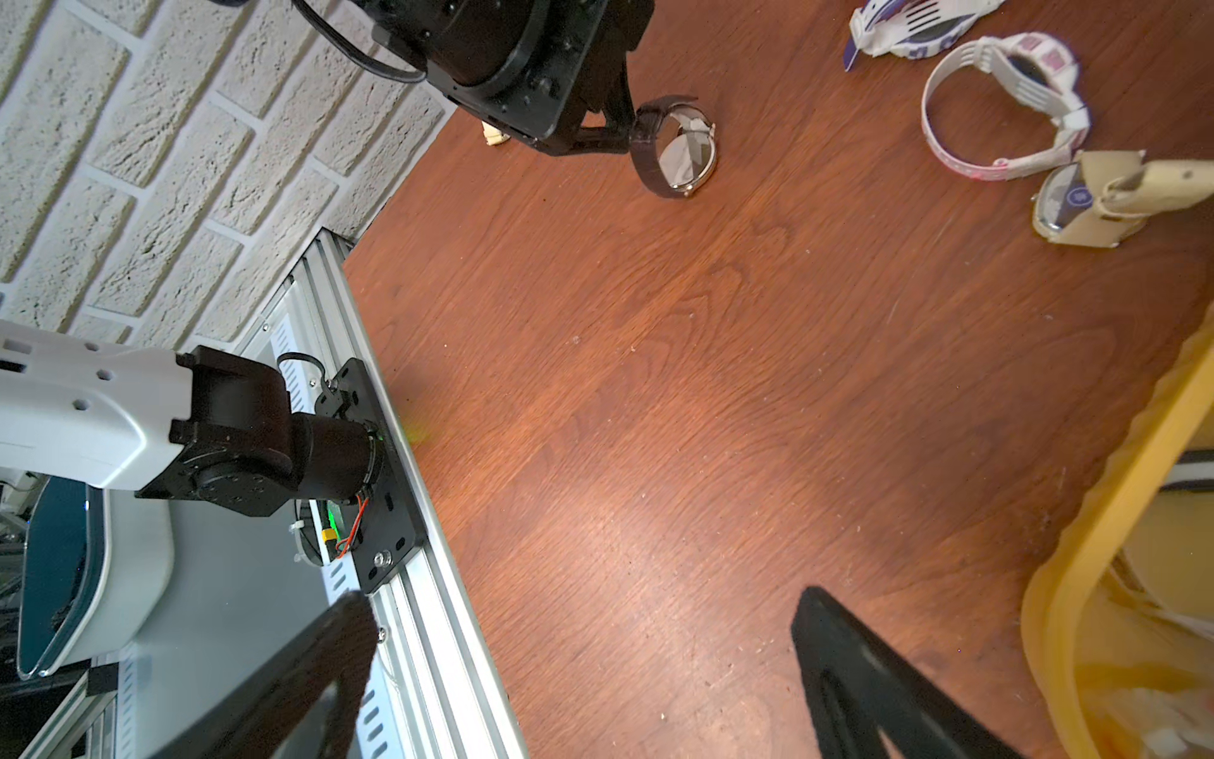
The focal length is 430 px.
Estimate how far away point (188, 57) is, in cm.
36.9
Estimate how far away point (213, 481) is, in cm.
25.2
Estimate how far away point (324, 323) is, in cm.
47.0
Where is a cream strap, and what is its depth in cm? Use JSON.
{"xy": [984, 54], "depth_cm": 20.4}
